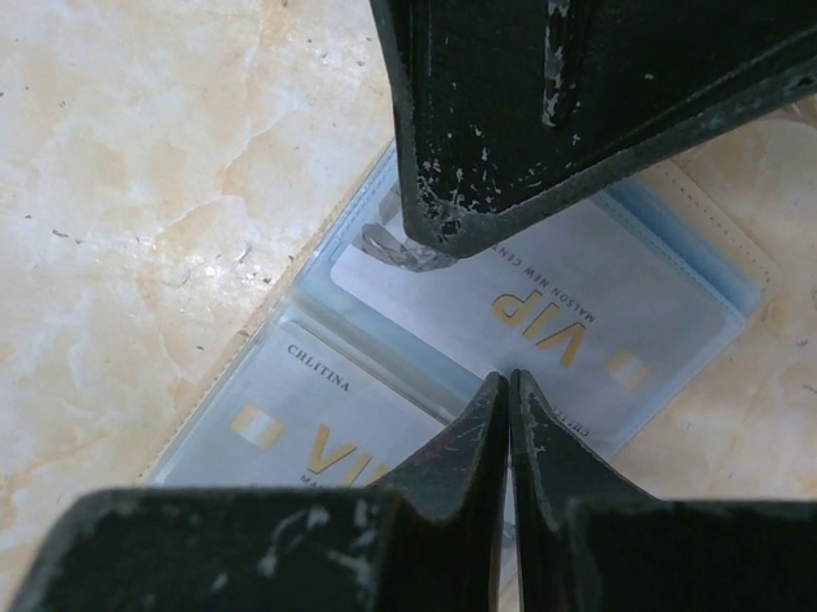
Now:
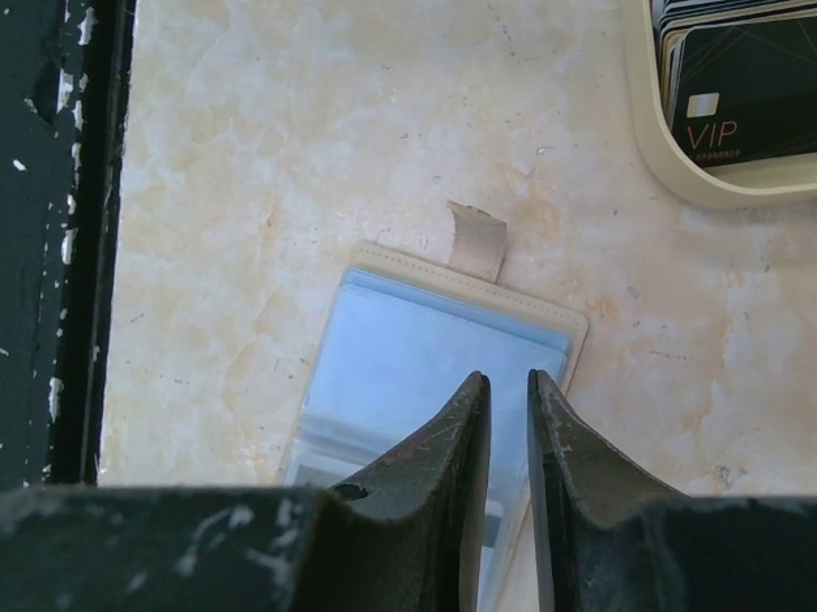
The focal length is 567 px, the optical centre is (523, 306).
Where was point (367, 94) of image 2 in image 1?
out of view
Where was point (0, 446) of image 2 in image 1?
out of view
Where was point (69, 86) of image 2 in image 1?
out of view
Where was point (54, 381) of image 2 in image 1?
out of view
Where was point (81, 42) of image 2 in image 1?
out of view
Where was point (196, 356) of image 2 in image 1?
[105, 201]
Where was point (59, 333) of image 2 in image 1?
out of view
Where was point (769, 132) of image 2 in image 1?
out of view
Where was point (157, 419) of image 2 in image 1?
[15, 287]
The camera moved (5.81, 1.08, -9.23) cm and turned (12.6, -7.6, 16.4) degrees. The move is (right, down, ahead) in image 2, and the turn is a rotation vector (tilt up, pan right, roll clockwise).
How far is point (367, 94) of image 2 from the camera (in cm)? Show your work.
In image 1: out of view, so can't triangulate
Depth by eye ≈ 23.8 cm
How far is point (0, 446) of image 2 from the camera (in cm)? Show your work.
In image 1: out of view, so can't triangulate
Depth by eye ≈ 23.4 cm
